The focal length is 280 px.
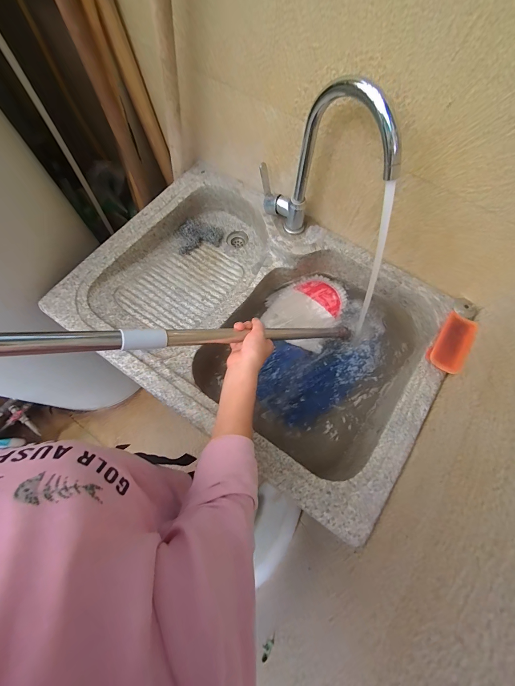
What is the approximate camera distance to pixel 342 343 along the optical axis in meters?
0.70

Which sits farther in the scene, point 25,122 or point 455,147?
point 25,122

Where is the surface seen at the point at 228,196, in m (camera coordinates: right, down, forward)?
(-0.078, -0.395, 0.751)

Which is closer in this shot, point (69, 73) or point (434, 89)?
point (434, 89)

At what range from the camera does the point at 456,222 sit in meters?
0.50

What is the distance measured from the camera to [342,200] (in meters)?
0.60

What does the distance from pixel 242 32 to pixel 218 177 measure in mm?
290

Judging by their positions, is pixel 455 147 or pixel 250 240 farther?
pixel 250 240

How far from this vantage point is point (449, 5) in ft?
1.04

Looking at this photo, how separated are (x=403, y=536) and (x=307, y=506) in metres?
0.14

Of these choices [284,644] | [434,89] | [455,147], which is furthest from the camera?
[284,644]

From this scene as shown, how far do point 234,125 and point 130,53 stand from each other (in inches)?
11.07

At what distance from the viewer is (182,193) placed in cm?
71.7

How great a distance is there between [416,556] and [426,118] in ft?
2.00

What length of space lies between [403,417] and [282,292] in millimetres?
429

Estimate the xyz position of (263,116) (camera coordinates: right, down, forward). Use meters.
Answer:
(0.012, -0.457, 0.562)

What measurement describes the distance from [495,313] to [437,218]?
0.21 m

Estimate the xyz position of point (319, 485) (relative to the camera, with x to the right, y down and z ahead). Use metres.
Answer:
(0.106, 0.247, 0.482)

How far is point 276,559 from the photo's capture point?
30.23 inches

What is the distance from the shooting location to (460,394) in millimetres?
481

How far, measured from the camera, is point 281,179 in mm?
640

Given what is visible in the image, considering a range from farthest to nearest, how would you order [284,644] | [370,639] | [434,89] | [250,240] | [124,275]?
[250,240] → [124,275] → [284,644] → [434,89] → [370,639]

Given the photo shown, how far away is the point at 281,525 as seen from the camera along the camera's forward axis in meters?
0.82
